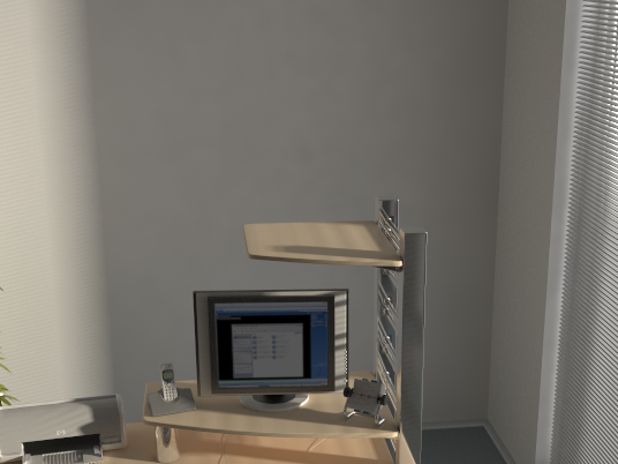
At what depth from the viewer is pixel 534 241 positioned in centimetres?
457

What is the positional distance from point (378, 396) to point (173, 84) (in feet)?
6.86

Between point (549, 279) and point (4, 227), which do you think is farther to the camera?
point (4, 227)

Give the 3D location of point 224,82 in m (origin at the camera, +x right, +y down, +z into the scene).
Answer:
(-0.39, -0.69, 4.85)

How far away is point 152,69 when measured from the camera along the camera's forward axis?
189 inches

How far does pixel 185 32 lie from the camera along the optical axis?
4.78 m

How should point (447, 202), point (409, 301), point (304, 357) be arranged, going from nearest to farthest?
point (409, 301) < point (304, 357) < point (447, 202)

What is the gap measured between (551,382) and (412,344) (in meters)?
1.52

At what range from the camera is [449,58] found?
4925mm

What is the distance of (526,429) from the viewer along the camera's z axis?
4.74 meters

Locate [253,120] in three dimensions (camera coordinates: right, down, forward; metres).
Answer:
(-0.26, -0.52, 4.90)

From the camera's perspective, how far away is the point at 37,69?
475cm

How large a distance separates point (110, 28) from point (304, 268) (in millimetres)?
1440

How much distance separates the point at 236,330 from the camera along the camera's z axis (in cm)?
345

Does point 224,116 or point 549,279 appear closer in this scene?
point 549,279

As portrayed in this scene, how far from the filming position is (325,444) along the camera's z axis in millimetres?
3585

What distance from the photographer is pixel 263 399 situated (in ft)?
11.7

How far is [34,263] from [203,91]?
45.3 inches

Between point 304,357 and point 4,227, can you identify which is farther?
point 4,227

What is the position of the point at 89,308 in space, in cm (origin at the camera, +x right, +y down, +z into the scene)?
(-107, 38, 504)

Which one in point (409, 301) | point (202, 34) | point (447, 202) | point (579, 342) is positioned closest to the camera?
point (409, 301)

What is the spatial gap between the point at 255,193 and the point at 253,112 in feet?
1.27

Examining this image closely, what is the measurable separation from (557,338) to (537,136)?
90 centimetres
